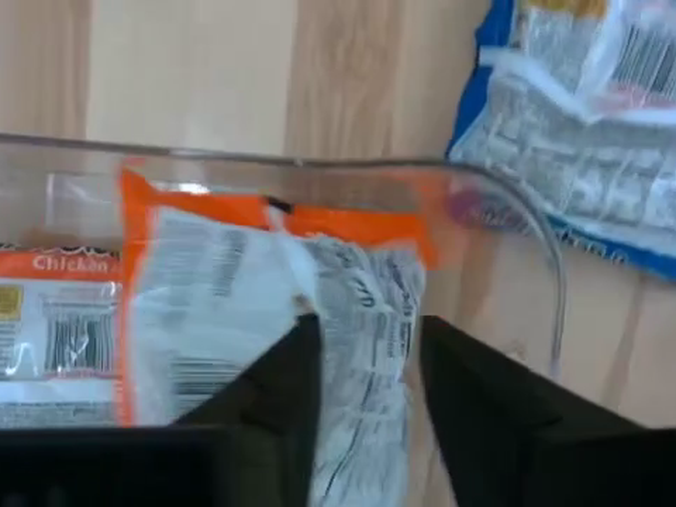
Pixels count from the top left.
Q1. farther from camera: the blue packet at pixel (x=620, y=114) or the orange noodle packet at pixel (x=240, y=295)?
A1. the blue packet

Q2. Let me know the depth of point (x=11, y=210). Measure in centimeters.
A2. 20.5 centimeters

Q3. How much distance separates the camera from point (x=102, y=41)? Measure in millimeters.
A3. 202 millimeters

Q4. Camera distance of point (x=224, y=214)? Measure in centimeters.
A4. 14.9 centimeters

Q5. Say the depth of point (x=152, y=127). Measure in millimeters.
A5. 209 millimeters

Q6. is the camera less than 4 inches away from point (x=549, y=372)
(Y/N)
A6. N

